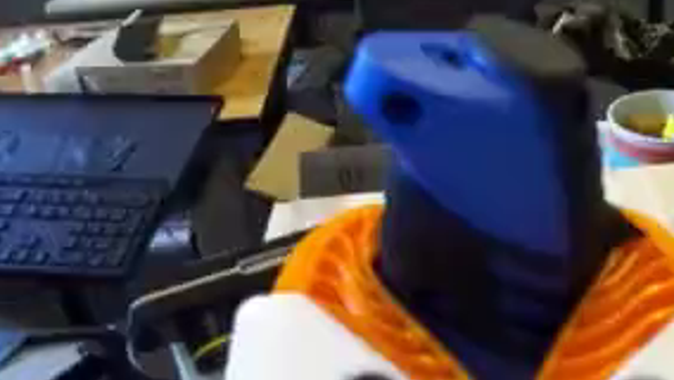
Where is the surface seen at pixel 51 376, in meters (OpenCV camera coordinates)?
(-0.123, 0.082, 0.418)

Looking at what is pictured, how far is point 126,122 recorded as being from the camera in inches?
45.87

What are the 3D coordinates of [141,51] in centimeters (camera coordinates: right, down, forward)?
(-31.3, -22.9, 149.6)

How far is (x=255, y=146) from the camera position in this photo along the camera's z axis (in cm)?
135.9

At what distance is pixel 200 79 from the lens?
1.44m

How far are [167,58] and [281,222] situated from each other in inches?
28.07

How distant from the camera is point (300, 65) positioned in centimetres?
156.2

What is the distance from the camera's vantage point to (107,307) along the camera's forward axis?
0.97 meters

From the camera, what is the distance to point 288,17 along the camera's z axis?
5.508ft

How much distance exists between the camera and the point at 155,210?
995 mm

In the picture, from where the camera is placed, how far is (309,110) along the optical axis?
140.7 centimetres

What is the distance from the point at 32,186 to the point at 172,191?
0.525ft

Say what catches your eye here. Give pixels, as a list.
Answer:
- screwdriver (475,174)
